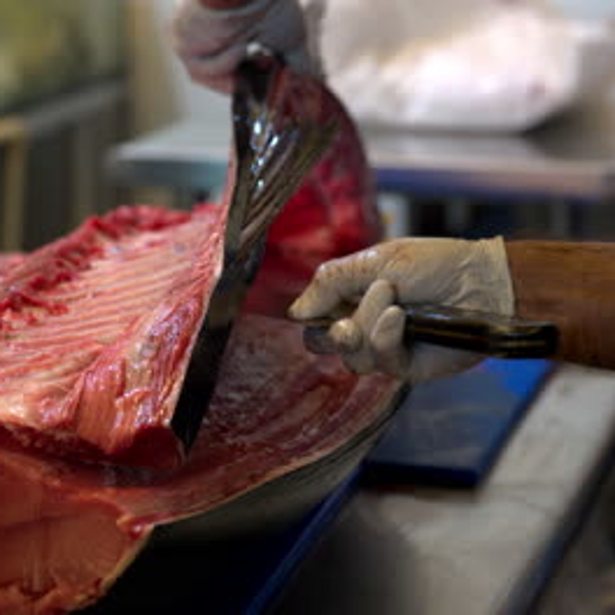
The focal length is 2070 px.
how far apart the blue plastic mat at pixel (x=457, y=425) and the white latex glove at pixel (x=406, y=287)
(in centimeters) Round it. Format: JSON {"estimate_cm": 35}
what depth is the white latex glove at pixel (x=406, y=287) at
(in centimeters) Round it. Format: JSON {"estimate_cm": 136}
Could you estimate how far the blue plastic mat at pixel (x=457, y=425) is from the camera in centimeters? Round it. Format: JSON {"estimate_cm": 168}
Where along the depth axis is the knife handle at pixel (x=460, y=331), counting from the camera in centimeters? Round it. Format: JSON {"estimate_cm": 129}
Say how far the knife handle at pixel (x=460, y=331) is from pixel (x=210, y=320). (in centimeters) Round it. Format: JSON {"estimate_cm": 16}
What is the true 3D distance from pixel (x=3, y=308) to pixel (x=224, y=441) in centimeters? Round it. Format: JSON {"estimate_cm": 18}
